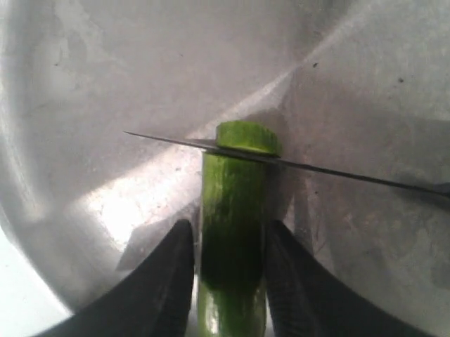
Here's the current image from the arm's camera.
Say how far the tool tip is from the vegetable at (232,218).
1.5 centimeters
